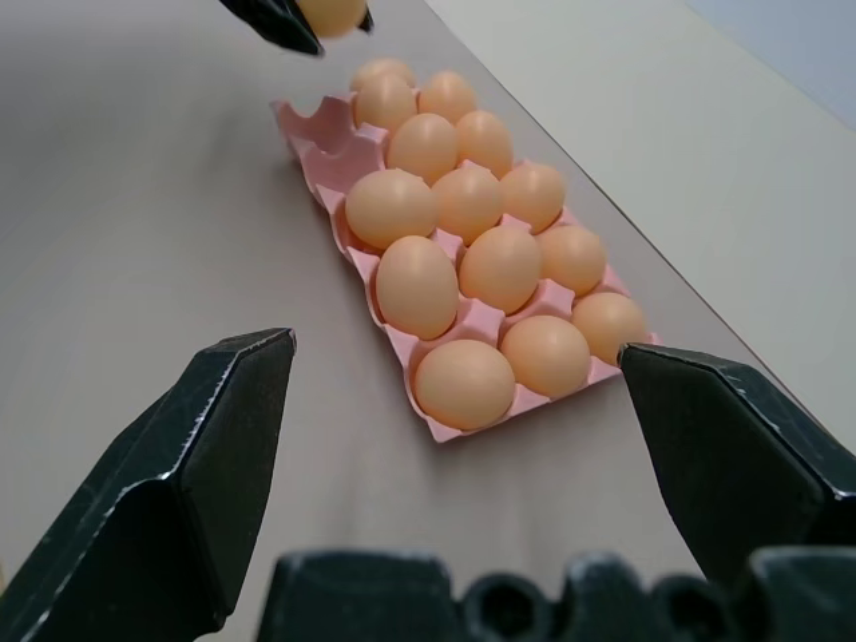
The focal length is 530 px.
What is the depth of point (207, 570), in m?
0.06
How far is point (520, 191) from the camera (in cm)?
29.7
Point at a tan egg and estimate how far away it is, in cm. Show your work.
Location: (391, 203)
Endpoints: (346, 220), (433, 194)
Size in pixels = √((433 − 346)² + (220 − 194)²) = 91 px
True size ≈ 4.7 cm
Depth = focal length × true size ÷ size in pixels = 530 × 4.7 ÷ 91 = 27.4 cm
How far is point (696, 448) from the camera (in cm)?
7.7
